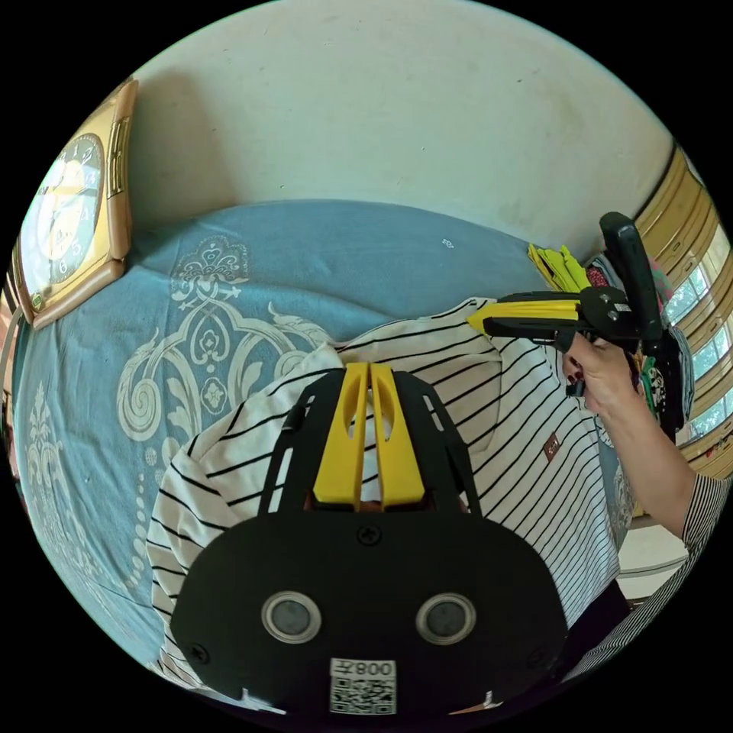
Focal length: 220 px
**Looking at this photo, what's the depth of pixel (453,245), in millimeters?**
Around 518mm.

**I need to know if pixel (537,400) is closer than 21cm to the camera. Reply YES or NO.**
NO.

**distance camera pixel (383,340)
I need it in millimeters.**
Around 320mm.

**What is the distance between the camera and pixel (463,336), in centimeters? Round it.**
Around 37cm.

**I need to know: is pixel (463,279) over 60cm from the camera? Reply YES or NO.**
NO.

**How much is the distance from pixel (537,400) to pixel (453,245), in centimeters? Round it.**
Around 46cm.

